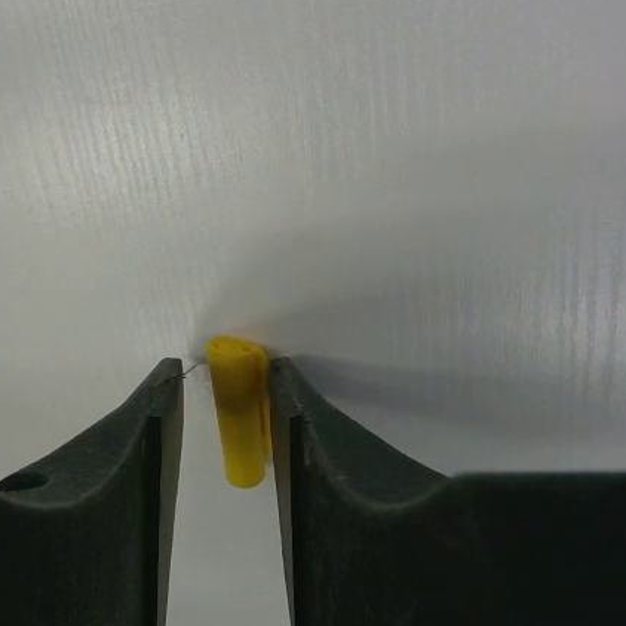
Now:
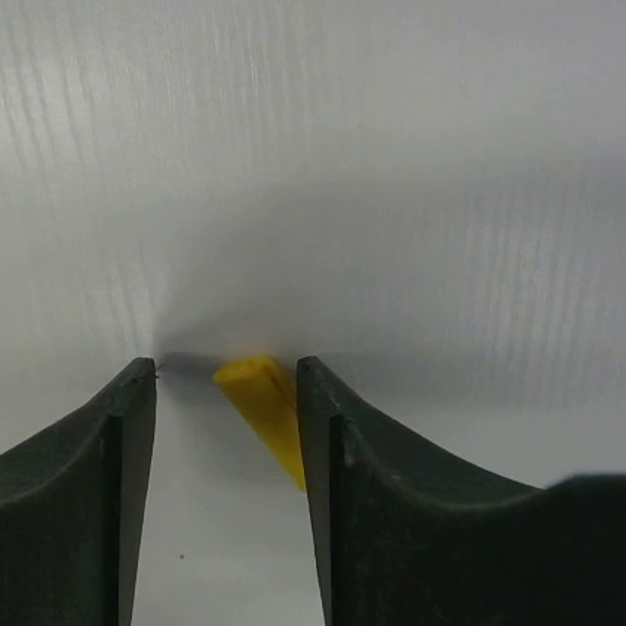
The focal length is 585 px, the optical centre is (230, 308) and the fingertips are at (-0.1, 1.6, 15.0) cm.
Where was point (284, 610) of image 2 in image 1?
[260, 616]
